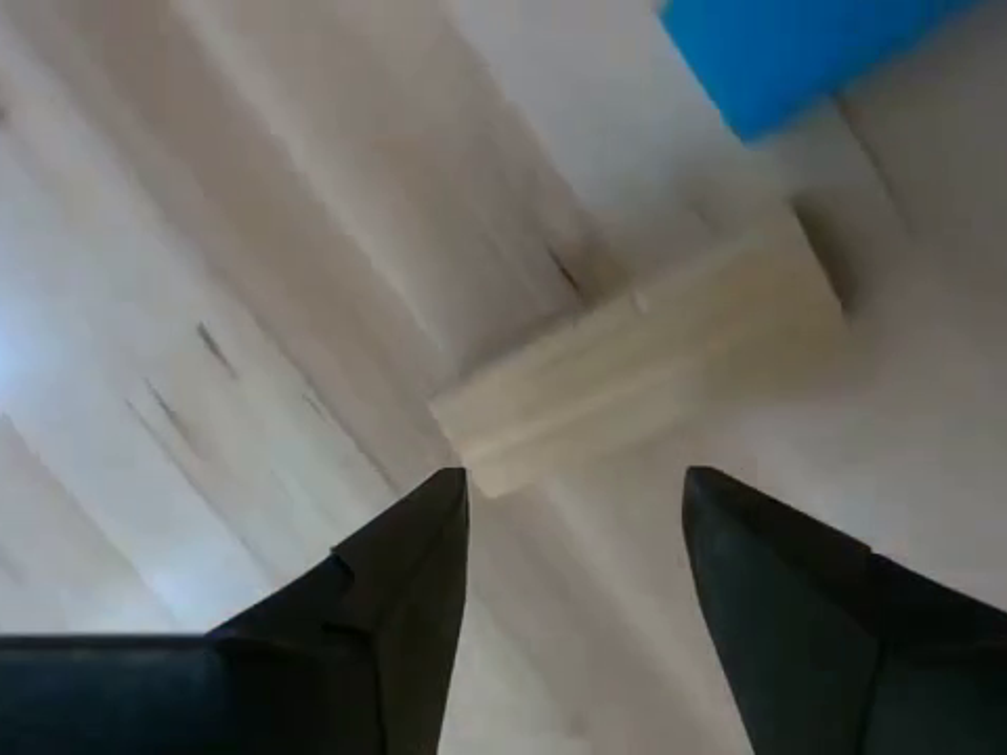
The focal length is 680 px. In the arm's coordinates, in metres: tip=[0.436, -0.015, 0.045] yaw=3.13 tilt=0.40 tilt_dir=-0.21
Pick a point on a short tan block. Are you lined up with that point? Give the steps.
Short tan block: at (643, 359)
Going straight down, the gripper lands at: (606, 460)
Offset right in the picture ≈ 0.007 m
Offset up in the picture ≈ 0.020 m
Picture right, in the arm's axes = (cos(yaw), sin(yaw)) = (cos(3.13), sin(3.13)) = (-1.000, 0.012)
Picture up, in the arm's axes = (-sin(yaw), cos(yaw)) = (-0.012, -1.000)
Move = offset right × picture right + offset up × picture up = 0.007 × (-1.000, 0.012) + 0.020 × (-0.012, -1.000) = (-0.007, -0.020) m
Goal = tip + move = (0.436, -0.015) + (-0.007, -0.020) = (0.429, -0.035) m
Distance to move = √((-0.007)² + (-0.020)²) = 0.021 m
Lined up (within 0.02 m)? 0.021 ≥ 0.02, so no
